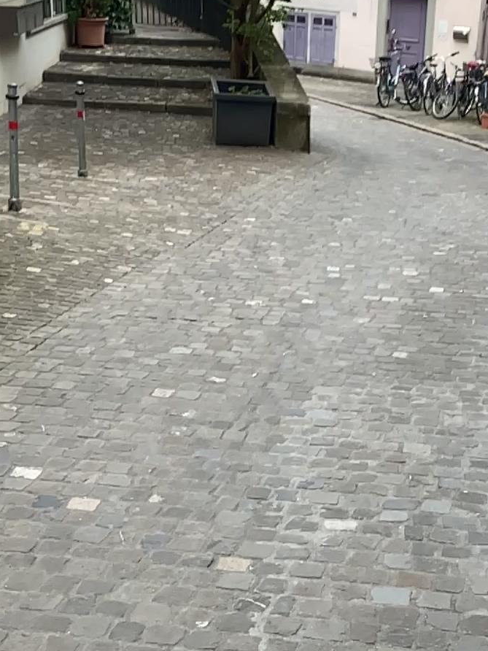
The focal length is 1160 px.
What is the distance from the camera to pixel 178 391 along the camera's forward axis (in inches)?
184

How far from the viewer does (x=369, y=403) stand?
4565 millimetres

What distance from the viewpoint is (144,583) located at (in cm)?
320

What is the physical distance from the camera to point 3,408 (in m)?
4.46

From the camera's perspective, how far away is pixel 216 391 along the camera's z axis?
4.67 metres

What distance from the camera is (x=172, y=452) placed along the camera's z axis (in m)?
4.13

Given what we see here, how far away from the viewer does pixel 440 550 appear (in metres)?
3.40

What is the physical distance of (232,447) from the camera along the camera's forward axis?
13.7 ft
